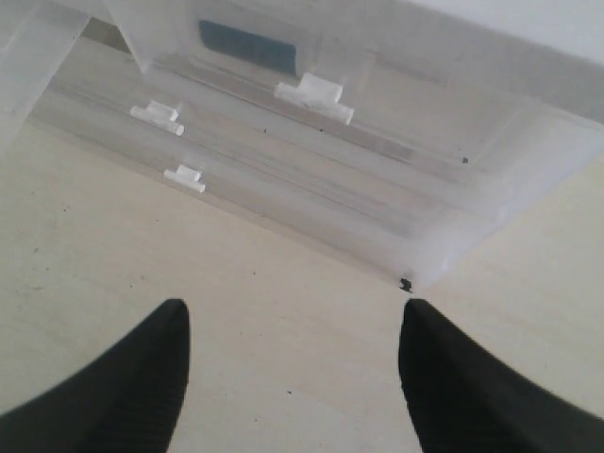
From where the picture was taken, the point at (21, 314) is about 31.6 cm away.
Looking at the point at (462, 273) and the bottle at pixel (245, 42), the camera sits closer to the bottle at pixel (245, 42).
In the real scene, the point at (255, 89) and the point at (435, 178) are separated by 8.2 cm, point to point.
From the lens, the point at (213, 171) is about 30.0 cm away.
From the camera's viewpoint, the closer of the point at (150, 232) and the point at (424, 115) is the point at (424, 115).
